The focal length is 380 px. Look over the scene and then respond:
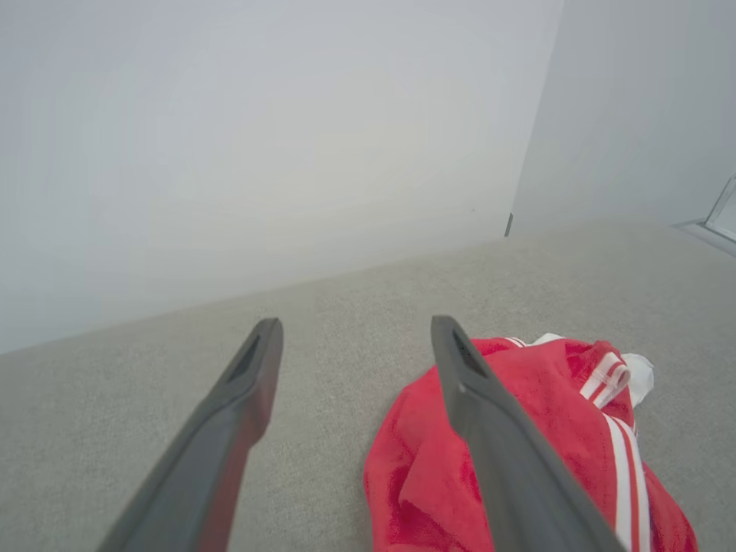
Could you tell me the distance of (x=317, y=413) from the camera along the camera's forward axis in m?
0.318

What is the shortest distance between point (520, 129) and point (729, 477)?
0.594 meters

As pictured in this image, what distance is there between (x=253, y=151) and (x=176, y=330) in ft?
0.871

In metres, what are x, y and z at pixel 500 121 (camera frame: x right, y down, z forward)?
(0.235, -0.276, 0.665)

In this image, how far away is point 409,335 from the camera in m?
0.387

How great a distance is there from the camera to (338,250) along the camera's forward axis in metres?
0.677

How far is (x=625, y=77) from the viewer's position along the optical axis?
77.1 centimetres

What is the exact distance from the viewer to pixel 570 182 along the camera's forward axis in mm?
921

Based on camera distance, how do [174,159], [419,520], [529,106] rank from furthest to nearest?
[529,106]
[174,159]
[419,520]

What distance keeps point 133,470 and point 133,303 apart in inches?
14.01

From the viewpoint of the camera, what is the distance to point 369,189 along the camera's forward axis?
2.082 feet

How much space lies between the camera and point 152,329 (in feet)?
1.317

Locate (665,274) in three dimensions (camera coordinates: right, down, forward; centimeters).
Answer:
(39.2, -0.1, 49.2)

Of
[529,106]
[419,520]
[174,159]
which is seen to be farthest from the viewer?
[529,106]

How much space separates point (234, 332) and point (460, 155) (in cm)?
49.4

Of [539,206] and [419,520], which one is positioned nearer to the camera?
[419,520]

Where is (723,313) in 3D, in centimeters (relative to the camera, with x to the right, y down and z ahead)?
(41.7, 4.5, 43.4)

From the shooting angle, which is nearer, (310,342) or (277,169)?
(310,342)

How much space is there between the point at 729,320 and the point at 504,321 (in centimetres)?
27.3

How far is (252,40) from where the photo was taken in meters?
0.444

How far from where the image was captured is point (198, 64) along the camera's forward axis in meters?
0.435

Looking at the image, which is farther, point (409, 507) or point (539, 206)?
point (539, 206)

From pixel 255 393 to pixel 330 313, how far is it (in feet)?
1.107
